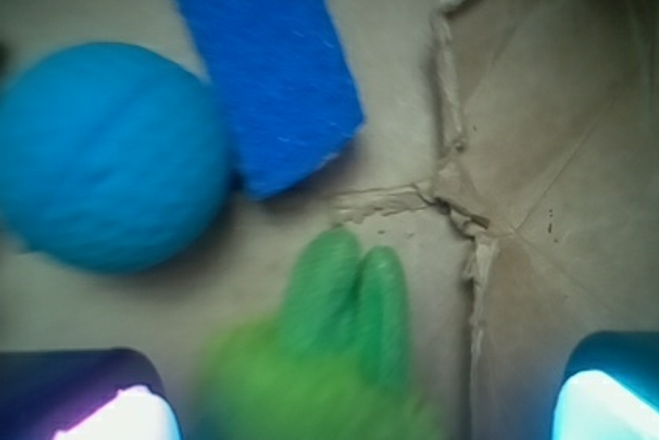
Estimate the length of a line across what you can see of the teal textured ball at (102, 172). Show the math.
True span ≈ 3.5 cm
Endpoints: (102, 44), (102, 271)
Apparent span = 271 − 44 = 227 px
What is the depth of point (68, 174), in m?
0.07
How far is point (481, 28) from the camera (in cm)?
10.6
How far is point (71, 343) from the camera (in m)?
0.10
